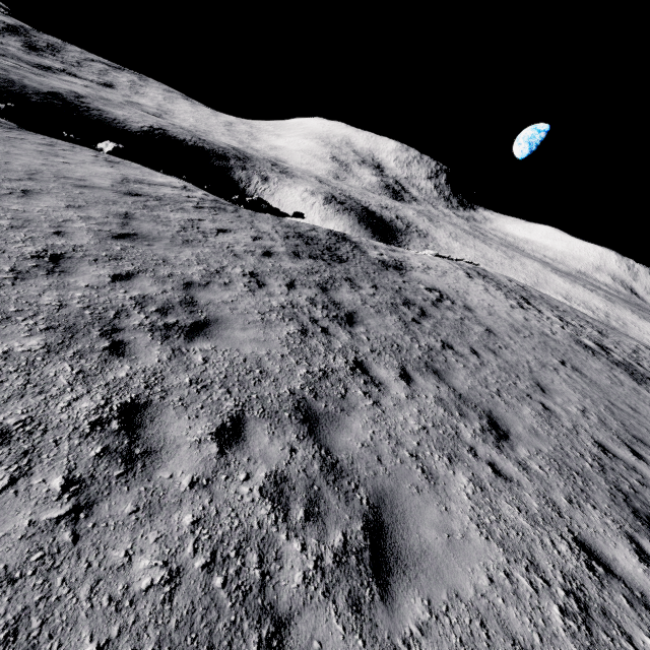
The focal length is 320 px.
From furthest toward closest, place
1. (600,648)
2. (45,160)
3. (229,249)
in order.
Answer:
(45,160), (229,249), (600,648)

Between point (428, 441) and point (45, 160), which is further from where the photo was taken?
point (45, 160)

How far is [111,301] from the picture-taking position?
206 inches

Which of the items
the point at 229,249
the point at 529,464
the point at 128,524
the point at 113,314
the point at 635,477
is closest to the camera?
the point at 128,524

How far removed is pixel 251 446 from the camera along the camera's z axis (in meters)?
3.68

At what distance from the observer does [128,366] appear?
4.08m

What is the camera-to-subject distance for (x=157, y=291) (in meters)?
6.07

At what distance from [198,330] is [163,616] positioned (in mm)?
3954

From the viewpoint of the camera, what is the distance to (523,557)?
3.74 m

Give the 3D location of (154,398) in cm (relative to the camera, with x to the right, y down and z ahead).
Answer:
(-196, 85, 375)

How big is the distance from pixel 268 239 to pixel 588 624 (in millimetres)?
12303

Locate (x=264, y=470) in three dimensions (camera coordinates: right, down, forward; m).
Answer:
(-0.64, 1.55, 3.46)

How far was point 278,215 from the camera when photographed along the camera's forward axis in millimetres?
22984

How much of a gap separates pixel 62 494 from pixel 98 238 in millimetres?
6309

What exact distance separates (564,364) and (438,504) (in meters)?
11.2

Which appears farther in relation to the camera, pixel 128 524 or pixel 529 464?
pixel 529 464

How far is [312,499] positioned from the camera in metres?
3.38

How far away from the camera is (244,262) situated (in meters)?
9.38

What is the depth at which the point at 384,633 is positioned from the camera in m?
2.53

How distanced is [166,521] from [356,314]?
22.9 feet

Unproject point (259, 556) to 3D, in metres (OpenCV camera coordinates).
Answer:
(-0.54, 1.91, 2.69)

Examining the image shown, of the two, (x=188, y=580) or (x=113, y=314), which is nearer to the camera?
(x=188, y=580)

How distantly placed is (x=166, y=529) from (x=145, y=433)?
1.04 meters
